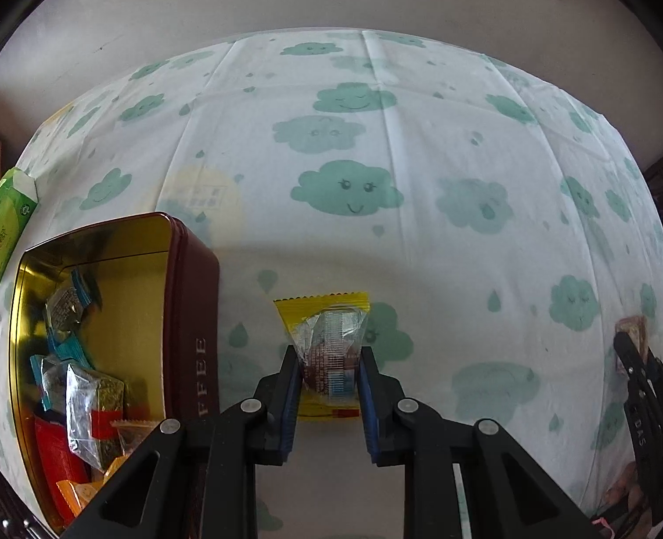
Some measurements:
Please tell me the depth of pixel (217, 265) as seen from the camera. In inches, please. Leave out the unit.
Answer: 5.8
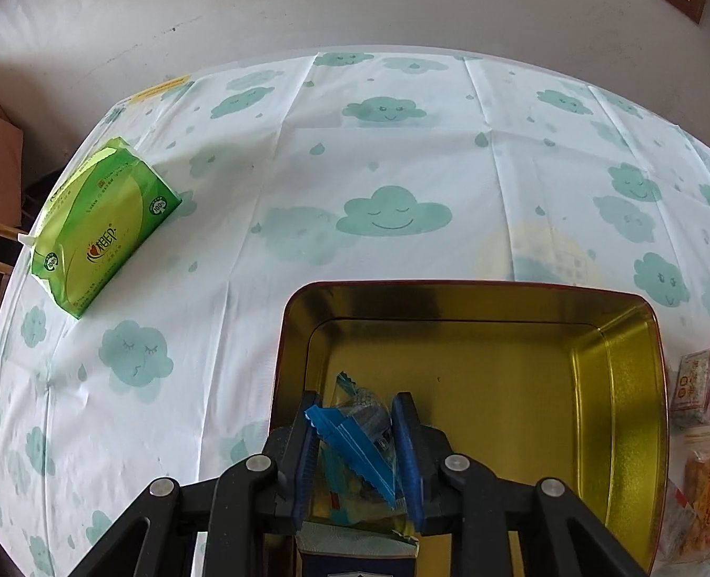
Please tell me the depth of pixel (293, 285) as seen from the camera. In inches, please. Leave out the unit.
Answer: 7.4
